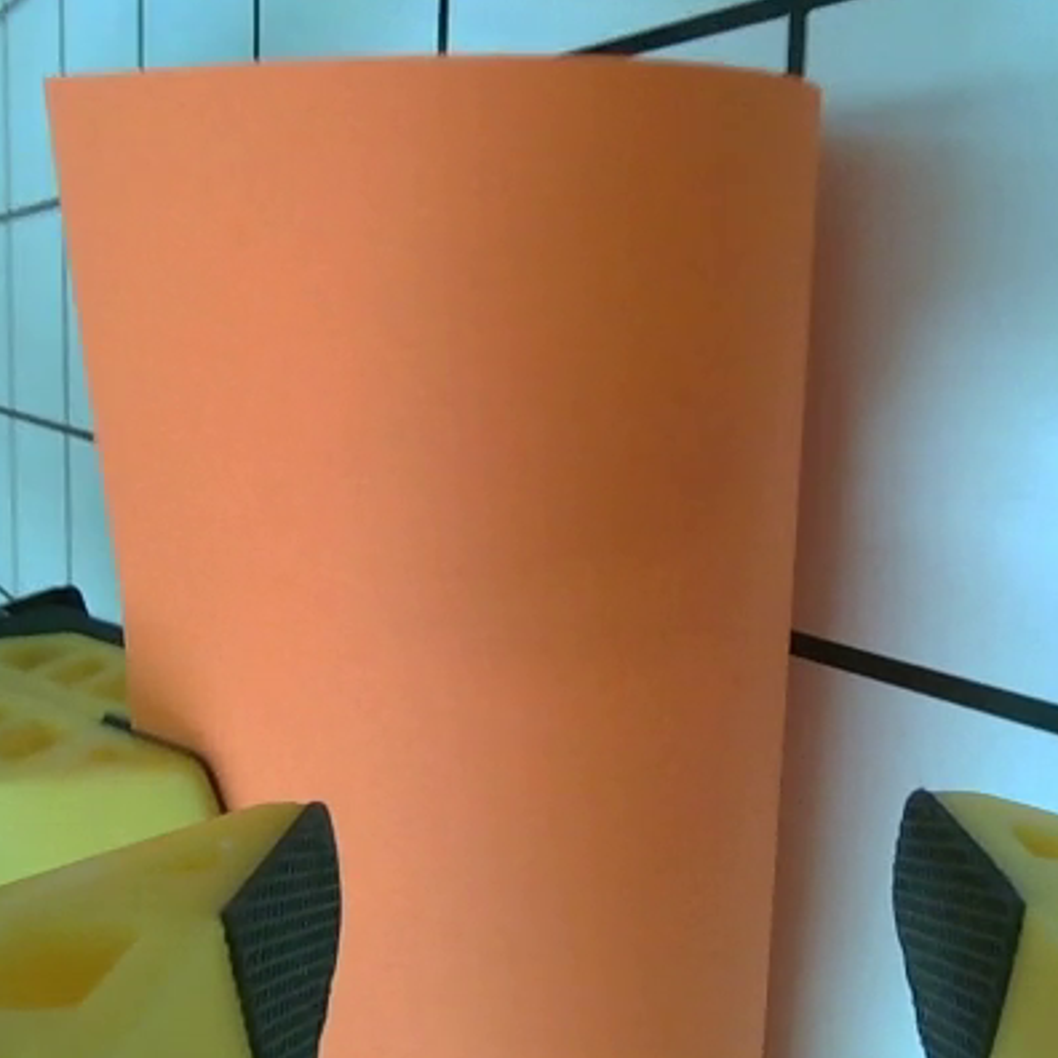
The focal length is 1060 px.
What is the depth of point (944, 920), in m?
0.082
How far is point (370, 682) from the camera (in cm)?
12.8
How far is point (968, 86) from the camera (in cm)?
14.2
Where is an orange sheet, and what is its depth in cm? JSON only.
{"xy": [450, 562], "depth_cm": 12.1}
